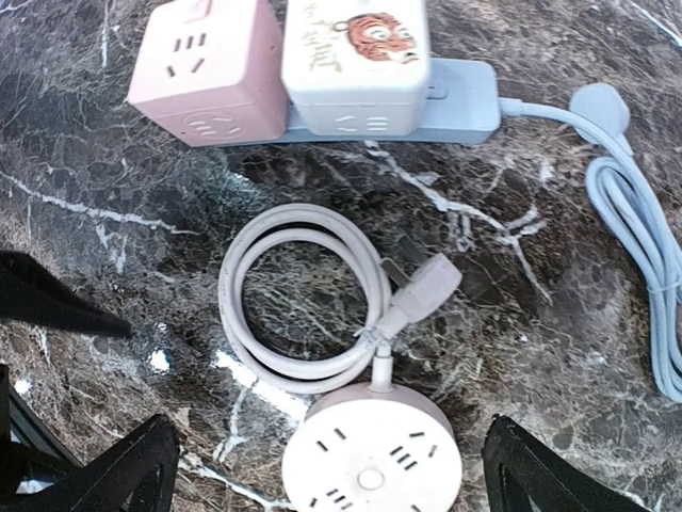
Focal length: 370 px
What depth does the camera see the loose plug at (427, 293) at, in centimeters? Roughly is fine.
16 centimeters
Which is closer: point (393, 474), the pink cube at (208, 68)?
the pink cube at (208, 68)
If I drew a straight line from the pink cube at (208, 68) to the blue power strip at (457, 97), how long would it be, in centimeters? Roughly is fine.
12 centimeters
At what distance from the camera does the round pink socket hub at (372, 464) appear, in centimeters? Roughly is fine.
17 centimeters
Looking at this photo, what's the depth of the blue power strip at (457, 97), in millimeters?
172 millimeters
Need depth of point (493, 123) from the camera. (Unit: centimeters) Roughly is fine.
17 centimeters
